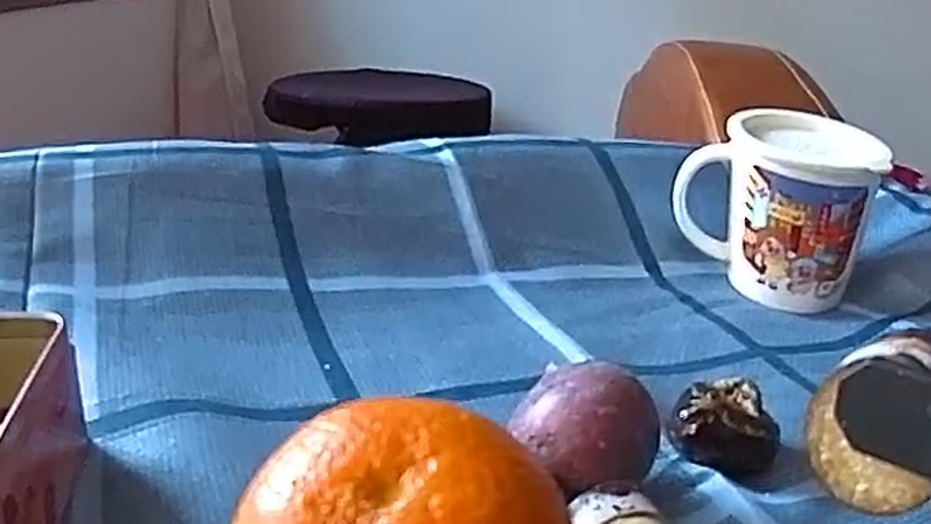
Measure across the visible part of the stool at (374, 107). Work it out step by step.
True size ~ 58.9 cm
Endpoints: (263, 107), (491, 107)
Size in the image = 491 - 263 = 228 px
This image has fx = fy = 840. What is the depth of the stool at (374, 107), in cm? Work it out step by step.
Distance from the camera = focal length * true size / size in the image = 840 * 58.9 / 228 = 217.0 cm
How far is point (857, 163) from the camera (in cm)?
39.3
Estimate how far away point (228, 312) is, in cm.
37.8
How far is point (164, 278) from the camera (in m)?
0.390
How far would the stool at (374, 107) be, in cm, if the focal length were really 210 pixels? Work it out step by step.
Distance from the camera = focal length * true size / size in the image = 210 * 58.9 / 228 = 54.2 cm
